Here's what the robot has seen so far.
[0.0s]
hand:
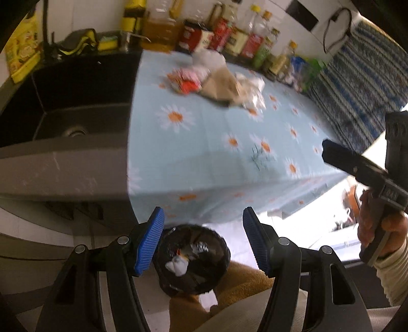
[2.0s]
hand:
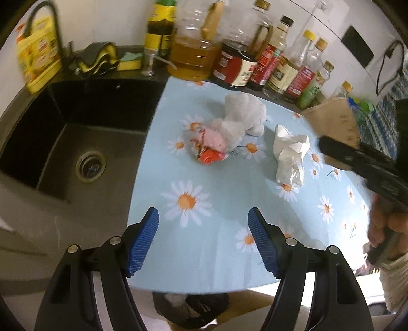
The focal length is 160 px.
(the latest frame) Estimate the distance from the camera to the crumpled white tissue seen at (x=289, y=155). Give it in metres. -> It's roughly 0.252 meters from the lens.
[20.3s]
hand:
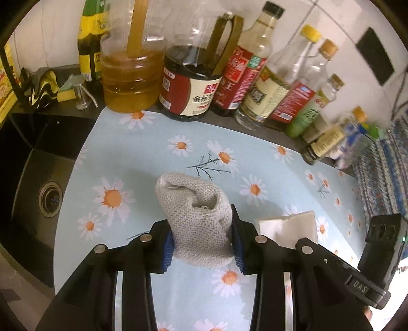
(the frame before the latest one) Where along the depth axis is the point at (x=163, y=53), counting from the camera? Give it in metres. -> Around 0.320 meters.
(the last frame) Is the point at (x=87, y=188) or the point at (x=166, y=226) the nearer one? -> The point at (x=166, y=226) is closest.
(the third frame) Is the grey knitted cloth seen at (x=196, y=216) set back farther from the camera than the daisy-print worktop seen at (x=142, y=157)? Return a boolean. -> False
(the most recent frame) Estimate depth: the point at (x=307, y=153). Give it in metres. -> 0.326 meters or so.
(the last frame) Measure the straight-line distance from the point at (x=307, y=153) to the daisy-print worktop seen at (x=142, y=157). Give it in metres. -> They're about 0.360 meters apart.
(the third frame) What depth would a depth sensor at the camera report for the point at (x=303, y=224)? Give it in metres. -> The depth is 0.152 meters.
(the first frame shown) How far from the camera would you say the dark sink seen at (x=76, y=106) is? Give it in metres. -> The camera is 0.376 meters from the dark sink seen at (x=76, y=106).
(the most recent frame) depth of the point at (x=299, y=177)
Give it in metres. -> 0.307 meters.
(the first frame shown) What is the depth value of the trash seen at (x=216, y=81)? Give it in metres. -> Somewhere near 0.275 meters.
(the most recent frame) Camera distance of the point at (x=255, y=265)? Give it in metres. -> 0.061 meters or so.
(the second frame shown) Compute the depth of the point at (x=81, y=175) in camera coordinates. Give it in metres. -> Depth: 0.362 meters.
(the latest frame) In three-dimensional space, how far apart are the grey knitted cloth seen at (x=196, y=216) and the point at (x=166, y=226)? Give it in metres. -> My estimate is 0.020 meters.
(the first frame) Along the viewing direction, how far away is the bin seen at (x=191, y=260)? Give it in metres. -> Looks like 0.553 meters.
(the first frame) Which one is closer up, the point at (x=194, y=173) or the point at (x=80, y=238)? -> Should be the point at (x=194, y=173).
